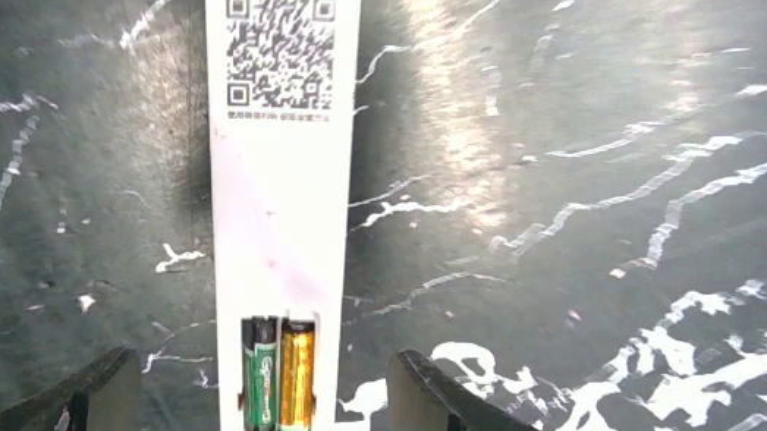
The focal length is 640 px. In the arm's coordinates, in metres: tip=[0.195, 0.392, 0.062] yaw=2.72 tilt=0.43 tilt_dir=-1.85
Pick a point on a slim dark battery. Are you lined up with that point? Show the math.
Slim dark battery: at (263, 361)
Where the gripper would land: (270, 299)
Error right in the picture ≈ -0.003 m
Error up in the picture ≈ -0.021 m
Picture right, in the arm's axes = (cos(yaw), sin(yaw)) = (cos(2.72), sin(2.72)) = (-0.912, 0.409)
Picture up, in the arm's axes = (-sin(yaw), cos(yaw)) = (-0.409, -0.912)
Move = error right × picture right + error up × picture up = -0.003 × (-0.912, 0.409) + (-0.021) × (-0.409, -0.912) = (0.011, 0.018) m
New position = tip + move = (0.195, 0.392) + (0.011, 0.018) = (0.206, 0.410) m
Distance to move = √(0.011² + 0.018²) = 0.021 m
Lined up (within 0.02 m)? 0.021 ≥ 0.02, so no
